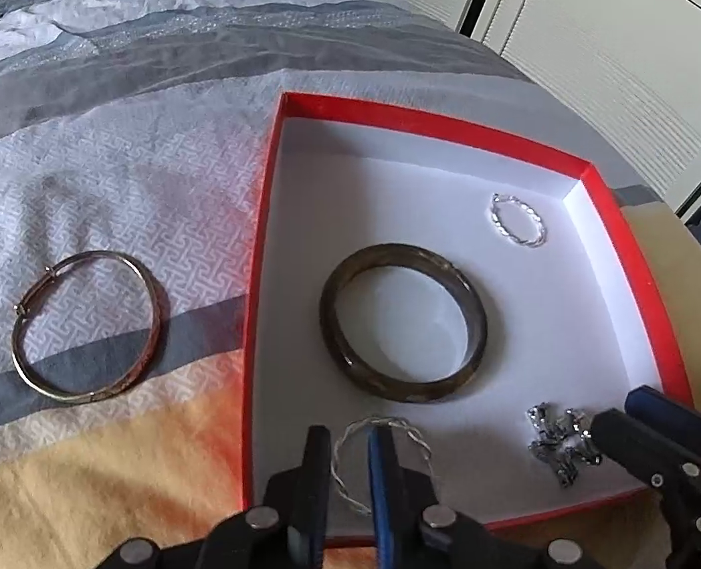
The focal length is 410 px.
Give the depth of the spot at pixel (174, 516) relative to the camera.
=> 11.0 cm
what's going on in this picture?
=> a shallow white box with a red rim sits on a patterned bedspread with a dark bangle and some silvery jewellery in it, a gold-coloured bangle lies to its left, and black gripper parts show at the bottom.
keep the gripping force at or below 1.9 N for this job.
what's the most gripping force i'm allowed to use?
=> you can use up to 1.9 N.
Q: distance between the spot at pixel (174, 516) and the spot at pixel (81, 279)?
=> 10.8 cm
If I'm looking through this camera, how far away is the spot at pixel (144, 341)?
=> 14.4 cm
distance the point at (559, 446) and the spot at pixel (164, 380)
=> 16.4 cm
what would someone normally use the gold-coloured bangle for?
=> it's worn around the wrist as jewellery.
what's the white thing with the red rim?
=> it's a shallow open box.
